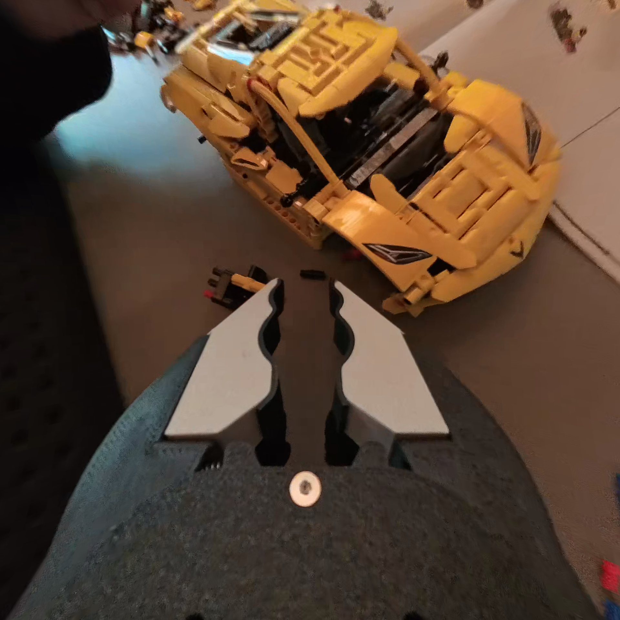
Prompt: What's the distance from my viewpoint to the yellow car model at 362,140, in m?
Response: Approximately 0.149 m

Prompt: How far is the point at 238,115 from me, looking through this camera, in m?
Response: Approximately 0.160 m

Prompt: What's the camera depth reading for the grey desk at 503,352, in m?
Response: Approximately 0.146 m

